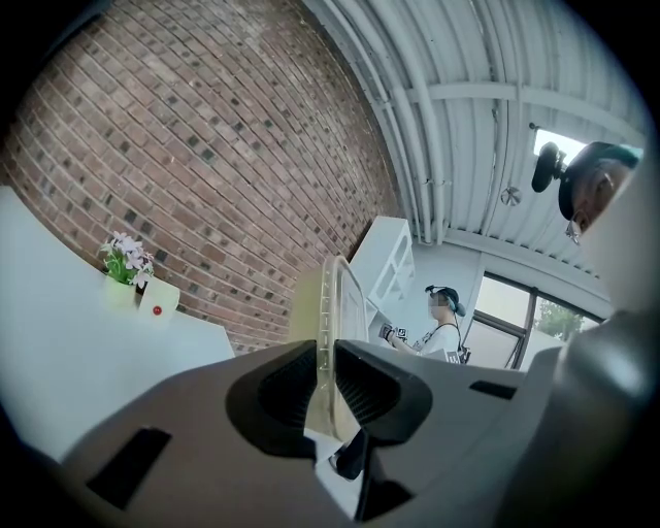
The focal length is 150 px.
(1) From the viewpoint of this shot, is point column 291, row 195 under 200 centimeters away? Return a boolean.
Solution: True
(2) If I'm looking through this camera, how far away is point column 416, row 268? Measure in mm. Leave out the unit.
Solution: 2014
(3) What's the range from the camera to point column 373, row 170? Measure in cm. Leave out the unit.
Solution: 115.4
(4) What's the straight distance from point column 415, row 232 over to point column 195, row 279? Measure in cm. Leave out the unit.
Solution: 242.2
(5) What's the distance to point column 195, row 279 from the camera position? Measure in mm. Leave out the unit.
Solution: 523
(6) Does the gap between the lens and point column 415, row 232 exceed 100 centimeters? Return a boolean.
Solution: True
